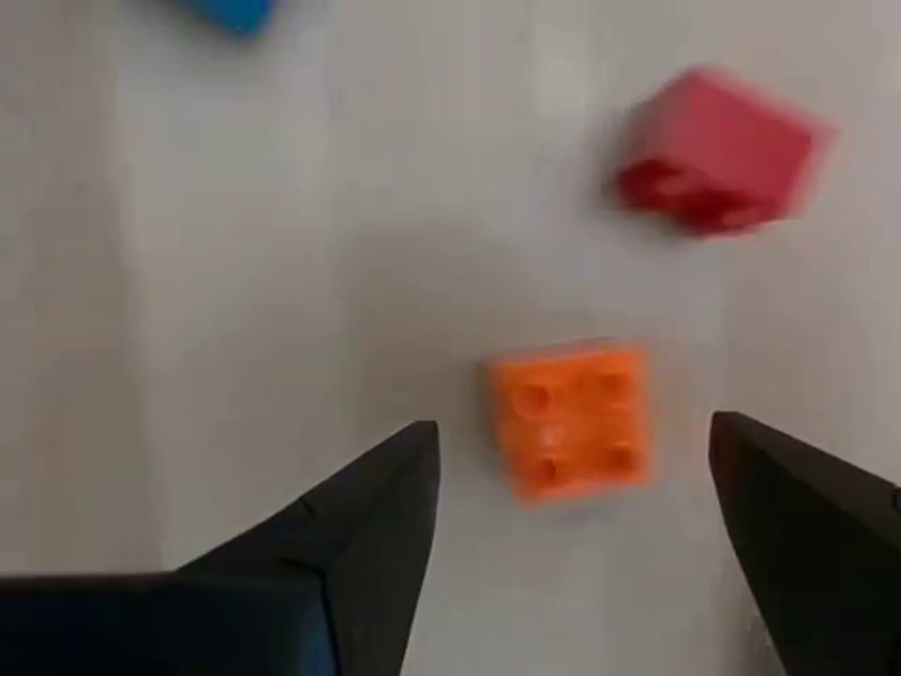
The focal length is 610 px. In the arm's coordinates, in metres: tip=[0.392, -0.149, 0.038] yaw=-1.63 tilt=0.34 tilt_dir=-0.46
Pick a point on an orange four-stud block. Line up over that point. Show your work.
Orange four-stud block: at (565, 417)
Going straight down, the gripper lands at: (548, 422)
Gap right in the image: about 0.004 m
Gap up in the image: about 0.001 m
Image right, in the arm's axes = (cos(yaw), sin(yaw)) = (cos(-1.63), sin(-1.63)) = (-0.059, -0.998)
Image up, in the arm's axes = (-sin(yaw), cos(yaw)) = (0.998, -0.059)
Move = gap right * image right + gap up * image up = 0.004 * (-0.059, -0.998) + 0.001 * (0.998, -0.059) = (0.001, -0.004) m
New position = tip + move = (0.392, -0.149) + (0.001, -0.004) = (0.393, -0.153) m
Length of the move = sqrt(0.001^2 + (-0.004)^2) = 0.004 m
Lined up before the move (within 0.02 m)? 0.004 < 0.02, so yes
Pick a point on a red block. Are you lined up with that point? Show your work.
Red block: at (719, 153)
Going straight down, the gripper lands at: (548, 422)
Gap right in the image: about 0.031 m
Gap up in the image: about 0.054 m
Image right, in the arm's axes = (cos(yaw), sin(yaw)) = (cos(-1.63), sin(-1.63)) = (-0.059, -0.998)
Image up, in the arm's axes = (-sin(yaw), cos(yaw)) = (0.998, -0.059)
Move = gap right * image right + gap up * image up = 0.031 * (-0.059, -0.998) + 0.054 * (0.998, -0.059) = (0.052, -0.034) m
New position = tip + move = (0.392, -0.149) + (0.052, -0.034) = (0.444, -0.183) m
Length of the move = sqrt(0.052^2 + (-0.034)^2) = 0.062 m
Lined up (within 0.02 m)? 0.062 >= 0.02, so no
